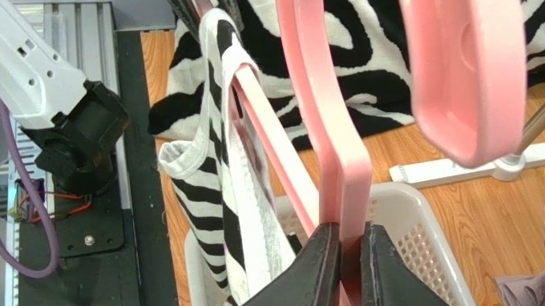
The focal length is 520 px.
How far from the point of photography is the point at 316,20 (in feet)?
0.409

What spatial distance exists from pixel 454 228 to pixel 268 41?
343 millimetres

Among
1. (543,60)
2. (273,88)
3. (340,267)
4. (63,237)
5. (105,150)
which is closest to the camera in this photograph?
(340,267)

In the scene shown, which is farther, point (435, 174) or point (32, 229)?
point (435, 174)

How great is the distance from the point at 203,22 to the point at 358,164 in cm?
13.5

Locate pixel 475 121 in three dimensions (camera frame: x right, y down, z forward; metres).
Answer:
(0.033, -0.005, 0.081)

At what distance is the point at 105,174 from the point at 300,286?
1.832ft

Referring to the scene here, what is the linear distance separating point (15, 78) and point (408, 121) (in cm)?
49.9

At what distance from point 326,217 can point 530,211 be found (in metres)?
0.662

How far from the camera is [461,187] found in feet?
2.303

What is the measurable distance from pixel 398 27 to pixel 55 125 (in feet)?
1.360

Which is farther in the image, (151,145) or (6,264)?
(151,145)

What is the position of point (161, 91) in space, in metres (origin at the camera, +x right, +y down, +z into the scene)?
(-0.149, -0.084, 0.746)

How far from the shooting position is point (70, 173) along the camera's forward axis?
567 mm

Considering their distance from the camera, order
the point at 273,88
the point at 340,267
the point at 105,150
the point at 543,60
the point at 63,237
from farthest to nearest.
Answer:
the point at 543,60 → the point at 273,88 → the point at 63,237 → the point at 105,150 → the point at 340,267

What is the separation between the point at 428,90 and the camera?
0.300 ft

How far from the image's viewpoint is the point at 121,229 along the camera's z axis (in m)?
0.615

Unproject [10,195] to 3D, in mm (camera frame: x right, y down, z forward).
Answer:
(-291, 49, 627)

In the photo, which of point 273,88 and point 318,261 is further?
point 273,88

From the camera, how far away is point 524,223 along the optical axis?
0.677 metres

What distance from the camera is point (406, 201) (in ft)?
1.849

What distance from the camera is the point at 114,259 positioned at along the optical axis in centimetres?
60.1

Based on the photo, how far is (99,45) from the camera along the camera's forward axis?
2.568 ft
